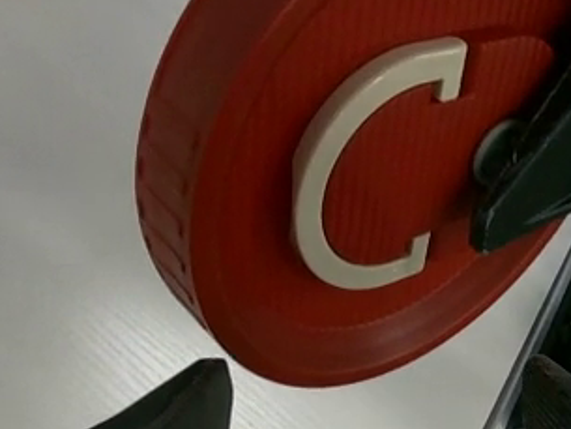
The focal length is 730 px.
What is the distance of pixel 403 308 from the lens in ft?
0.572

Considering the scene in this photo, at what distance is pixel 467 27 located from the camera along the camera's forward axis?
13.6 cm

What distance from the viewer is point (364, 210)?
0.472 ft

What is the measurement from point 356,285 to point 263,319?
0.072ft

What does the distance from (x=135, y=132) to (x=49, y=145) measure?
48 millimetres

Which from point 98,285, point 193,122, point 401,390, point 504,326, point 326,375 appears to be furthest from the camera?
point 504,326

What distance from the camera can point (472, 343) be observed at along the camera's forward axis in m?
0.510

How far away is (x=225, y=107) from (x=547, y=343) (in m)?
0.494

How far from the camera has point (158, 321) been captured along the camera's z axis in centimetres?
39.6

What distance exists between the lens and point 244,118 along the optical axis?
0.116m

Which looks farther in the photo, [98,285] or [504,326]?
[504,326]

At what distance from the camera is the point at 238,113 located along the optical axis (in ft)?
0.378

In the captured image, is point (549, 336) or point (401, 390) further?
point (549, 336)

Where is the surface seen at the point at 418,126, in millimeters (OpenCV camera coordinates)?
(25, -17, 139)

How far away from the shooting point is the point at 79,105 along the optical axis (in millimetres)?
408

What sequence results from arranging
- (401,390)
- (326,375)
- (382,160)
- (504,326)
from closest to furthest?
(382,160)
(326,375)
(401,390)
(504,326)

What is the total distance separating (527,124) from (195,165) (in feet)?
0.256

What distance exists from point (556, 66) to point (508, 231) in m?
0.037

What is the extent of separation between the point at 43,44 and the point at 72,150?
0.192 ft

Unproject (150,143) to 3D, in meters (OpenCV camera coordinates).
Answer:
(-0.022, -0.012, 0.128)

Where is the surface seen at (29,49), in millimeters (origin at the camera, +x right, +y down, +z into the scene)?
(-131, -84, 402)

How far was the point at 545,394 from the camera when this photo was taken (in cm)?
12.1

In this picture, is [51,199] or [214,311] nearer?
[214,311]
